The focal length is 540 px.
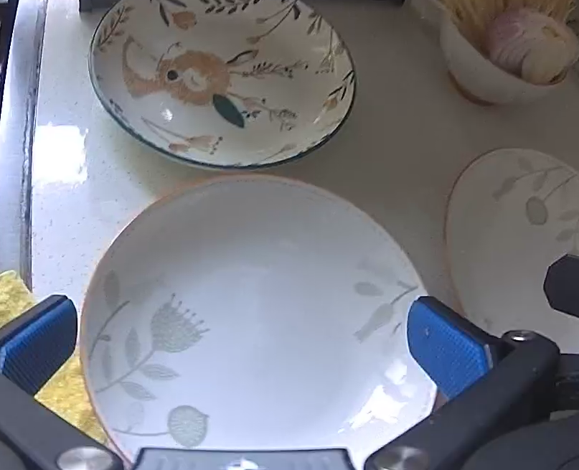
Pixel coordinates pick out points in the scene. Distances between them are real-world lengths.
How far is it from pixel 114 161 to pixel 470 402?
0.945 feet

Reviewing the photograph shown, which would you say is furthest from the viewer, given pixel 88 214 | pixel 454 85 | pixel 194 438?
pixel 454 85

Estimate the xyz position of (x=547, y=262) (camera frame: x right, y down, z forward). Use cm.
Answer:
(18.9, 2.4, 36.4)

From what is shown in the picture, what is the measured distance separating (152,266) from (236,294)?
0.051 m

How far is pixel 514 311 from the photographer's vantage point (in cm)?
33.8

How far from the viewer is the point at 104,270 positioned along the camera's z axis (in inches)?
10.00

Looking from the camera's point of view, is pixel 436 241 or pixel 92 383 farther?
pixel 436 241

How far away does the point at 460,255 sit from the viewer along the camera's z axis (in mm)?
323

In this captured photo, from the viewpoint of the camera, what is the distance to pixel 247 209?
0.298 metres

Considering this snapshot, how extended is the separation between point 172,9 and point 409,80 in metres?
0.197

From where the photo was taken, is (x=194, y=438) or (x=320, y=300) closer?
(x=194, y=438)

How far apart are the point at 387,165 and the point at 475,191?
65mm

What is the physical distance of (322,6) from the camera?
1.423ft

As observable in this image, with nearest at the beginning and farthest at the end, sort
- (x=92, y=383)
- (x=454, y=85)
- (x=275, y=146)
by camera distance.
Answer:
(x=92, y=383)
(x=275, y=146)
(x=454, y=85)

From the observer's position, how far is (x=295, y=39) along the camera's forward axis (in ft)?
1.290

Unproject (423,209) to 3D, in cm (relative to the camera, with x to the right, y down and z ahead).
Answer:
(9.2, -1.6, 36.3)

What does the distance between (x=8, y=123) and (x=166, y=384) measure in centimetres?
19.8

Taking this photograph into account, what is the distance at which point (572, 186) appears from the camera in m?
0.374

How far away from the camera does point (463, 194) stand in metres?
0.338

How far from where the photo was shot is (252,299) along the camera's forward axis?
30.1cm

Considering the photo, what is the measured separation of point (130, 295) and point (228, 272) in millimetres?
59

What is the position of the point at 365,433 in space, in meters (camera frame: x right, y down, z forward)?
(0.042, 0.106, 0.274)

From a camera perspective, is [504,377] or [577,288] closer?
[504,377]
